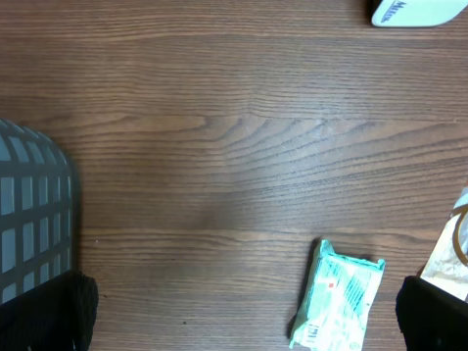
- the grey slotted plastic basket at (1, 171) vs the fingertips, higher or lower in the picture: higher
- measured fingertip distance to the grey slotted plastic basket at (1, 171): 18 centimeters
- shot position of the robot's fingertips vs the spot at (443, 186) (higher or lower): lower
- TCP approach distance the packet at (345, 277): 18 centimeters
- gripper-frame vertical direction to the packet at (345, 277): down
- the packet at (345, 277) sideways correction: 10 centimeters to the right
